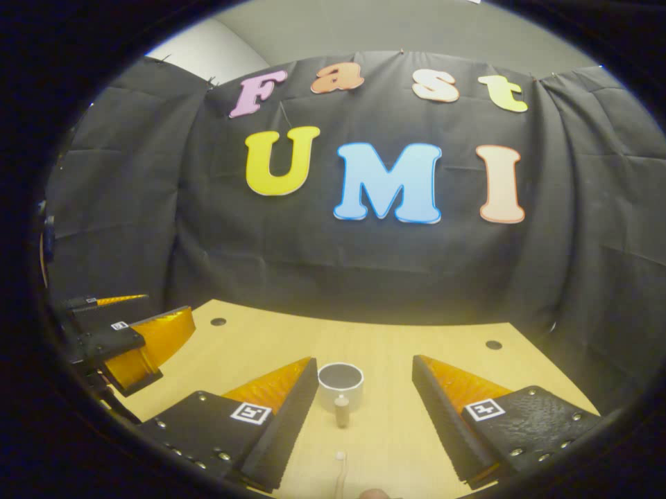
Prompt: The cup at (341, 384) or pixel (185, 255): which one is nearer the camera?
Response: the cup at (341, 384)

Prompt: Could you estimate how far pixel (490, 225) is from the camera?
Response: 61.1 centimetres

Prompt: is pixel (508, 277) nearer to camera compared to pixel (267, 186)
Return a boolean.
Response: true

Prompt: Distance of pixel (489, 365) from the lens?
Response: 37.5 centimetres

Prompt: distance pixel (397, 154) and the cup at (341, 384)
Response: 79.4 centimetres

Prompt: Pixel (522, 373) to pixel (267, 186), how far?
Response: 109.8 centimetres

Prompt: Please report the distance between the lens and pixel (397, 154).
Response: 71.0 centimetres

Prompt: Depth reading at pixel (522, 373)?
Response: 30.1 centimetres

